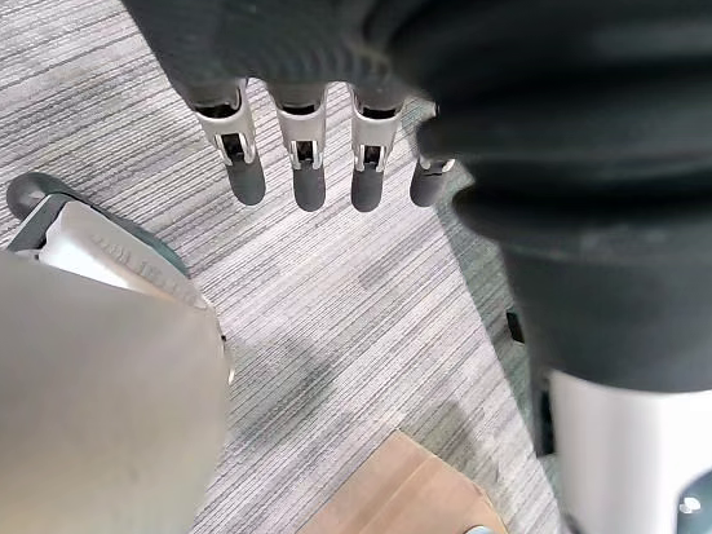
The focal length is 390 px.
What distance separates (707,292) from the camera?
49 mm

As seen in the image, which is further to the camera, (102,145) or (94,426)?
(102,145)

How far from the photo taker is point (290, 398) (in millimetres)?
524

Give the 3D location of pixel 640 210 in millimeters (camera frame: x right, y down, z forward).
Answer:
(34, -7, 47)

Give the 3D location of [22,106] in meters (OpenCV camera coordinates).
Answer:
(-0.329, -0.158, 0.382)

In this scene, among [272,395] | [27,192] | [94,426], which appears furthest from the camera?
[272,395]

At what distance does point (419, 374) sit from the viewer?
0.63m

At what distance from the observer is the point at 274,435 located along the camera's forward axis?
0.52m

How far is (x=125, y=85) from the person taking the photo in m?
0.42

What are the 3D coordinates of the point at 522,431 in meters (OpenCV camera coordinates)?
(0.317, 0.312, 0.753)

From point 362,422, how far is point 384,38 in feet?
1.91

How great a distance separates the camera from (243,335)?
493 mm

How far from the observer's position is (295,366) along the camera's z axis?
0.53 m

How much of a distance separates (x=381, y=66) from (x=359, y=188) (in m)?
0.10

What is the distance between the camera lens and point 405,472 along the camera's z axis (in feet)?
1.90

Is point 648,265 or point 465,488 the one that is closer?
point 648,265

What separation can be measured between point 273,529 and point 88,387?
52.9 cm

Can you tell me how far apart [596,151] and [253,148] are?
0.12 metres

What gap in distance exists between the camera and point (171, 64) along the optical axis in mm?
84

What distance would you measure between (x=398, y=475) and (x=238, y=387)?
10.84 inches

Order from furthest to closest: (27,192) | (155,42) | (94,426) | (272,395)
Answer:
(272,395) > (27,192) > (94,426) > (155,42)

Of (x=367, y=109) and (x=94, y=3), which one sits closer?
(x=367, y=109)

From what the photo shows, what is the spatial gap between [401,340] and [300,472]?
0.766 feet
